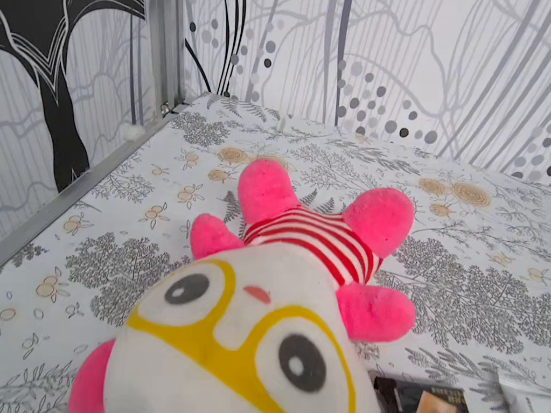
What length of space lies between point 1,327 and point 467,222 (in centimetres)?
38.8

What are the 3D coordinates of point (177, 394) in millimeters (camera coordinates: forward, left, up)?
(117, 33, -60)

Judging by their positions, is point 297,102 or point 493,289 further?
point 297,102

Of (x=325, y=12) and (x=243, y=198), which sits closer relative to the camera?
(x=243, y=198)

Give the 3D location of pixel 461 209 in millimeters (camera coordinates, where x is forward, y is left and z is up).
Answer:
(381, -187, -5)

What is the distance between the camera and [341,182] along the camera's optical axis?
37.9 centimetres

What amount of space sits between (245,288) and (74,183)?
0.281 m

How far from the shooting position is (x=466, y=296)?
288mm

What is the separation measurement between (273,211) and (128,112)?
0.290 metres

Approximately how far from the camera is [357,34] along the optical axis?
430mm

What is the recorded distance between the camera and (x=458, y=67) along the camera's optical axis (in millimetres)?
423

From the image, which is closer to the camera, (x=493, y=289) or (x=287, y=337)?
(x=287, y=337)

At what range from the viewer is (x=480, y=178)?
0.438 meters

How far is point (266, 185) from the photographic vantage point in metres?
0.248

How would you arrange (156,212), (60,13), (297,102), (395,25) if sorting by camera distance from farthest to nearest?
(297,102) > (395,25) > (60,13) > (156,212)

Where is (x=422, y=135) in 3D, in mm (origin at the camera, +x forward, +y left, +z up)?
(464, -179, 80)

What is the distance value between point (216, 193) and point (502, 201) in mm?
306

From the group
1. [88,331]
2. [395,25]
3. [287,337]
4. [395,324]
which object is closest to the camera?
[287,337]

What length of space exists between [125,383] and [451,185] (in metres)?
0.390

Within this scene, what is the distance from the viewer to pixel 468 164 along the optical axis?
0.460 metres

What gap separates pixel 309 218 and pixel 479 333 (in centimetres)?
15.1

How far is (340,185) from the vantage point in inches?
14.80

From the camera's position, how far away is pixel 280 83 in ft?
1.559
